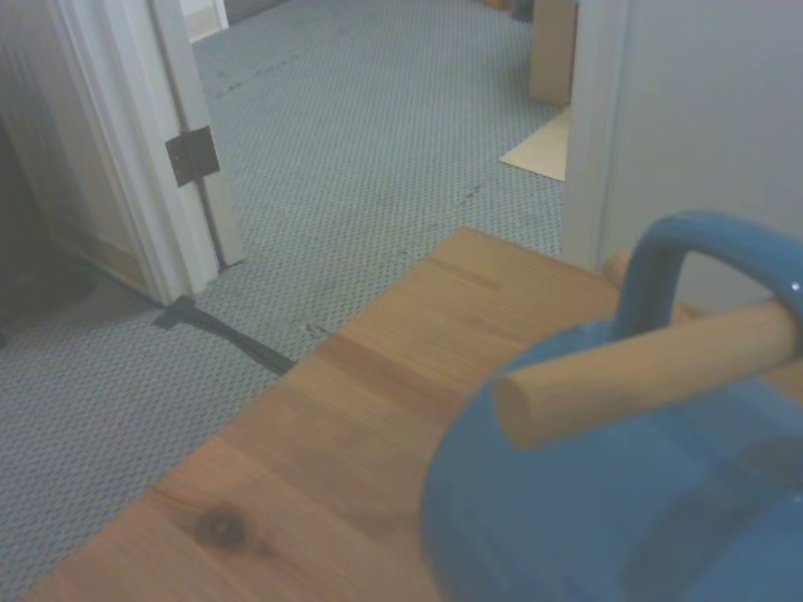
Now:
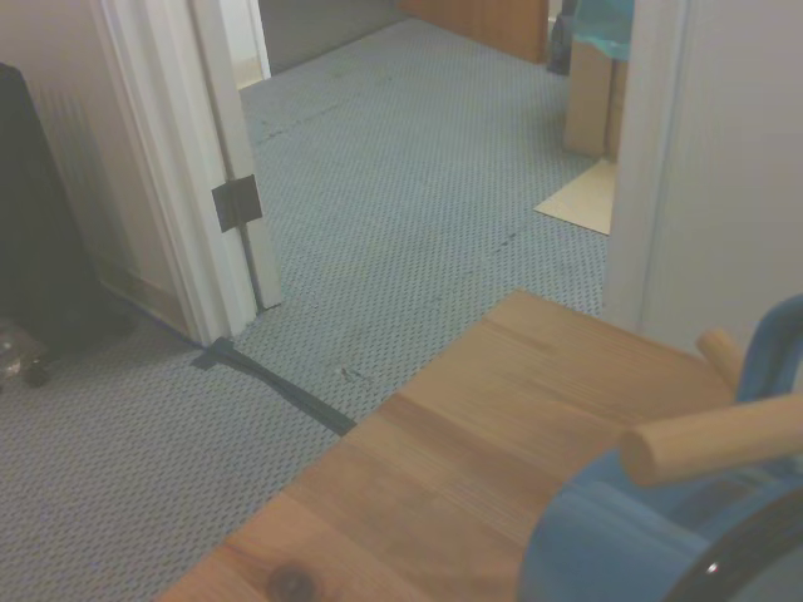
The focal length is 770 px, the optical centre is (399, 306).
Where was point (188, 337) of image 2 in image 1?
[149, 297]
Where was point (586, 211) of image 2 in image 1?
[551, 161]
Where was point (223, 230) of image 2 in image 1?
[180, 184]
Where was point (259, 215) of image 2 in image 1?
[216, 168]
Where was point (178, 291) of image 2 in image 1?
[136, 249]
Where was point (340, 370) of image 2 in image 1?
[305, 326]
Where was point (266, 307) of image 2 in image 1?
[228, 265]
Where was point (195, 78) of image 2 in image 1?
[142, 25]
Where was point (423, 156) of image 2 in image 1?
[386, 107]
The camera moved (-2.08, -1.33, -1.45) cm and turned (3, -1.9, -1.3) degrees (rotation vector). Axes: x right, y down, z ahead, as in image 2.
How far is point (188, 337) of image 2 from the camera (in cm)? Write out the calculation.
In image 1: (149, 297)
Lens distortion: small
Without the rotation = (149, 297) rotated by (-3, 1.9, 1.3) degrees = (177, 332)
Shift in x = 177 - 188 = -11 px
Pixels from centre = 177 - 399 = -222 px
Depth = (focal length × move right - pixels from centre × move ahead) / shift = (770 × (-2.08) - (-222) × (-1.45)) / (-11) = (-1601.6 - 321.9) / (-11) = -1923.5 / (-11) = 174.9 cm
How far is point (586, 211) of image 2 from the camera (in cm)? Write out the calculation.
In image 1: (551, 161)
Lens distortion: small
Without the rotation = (551, 161) rotated by (-3, 1.9, 1.3) degrees = (579, 205)
Shift in x = 579 - 586 = -7 px, too small to triangulate
Estimated depth ≈ 207.7 cm
